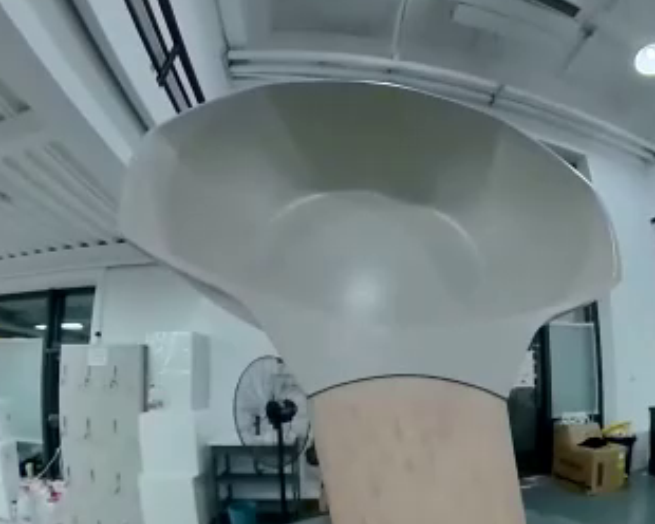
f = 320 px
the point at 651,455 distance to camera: 210 cm
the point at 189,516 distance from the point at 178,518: 10 cm
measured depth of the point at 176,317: 326 cm
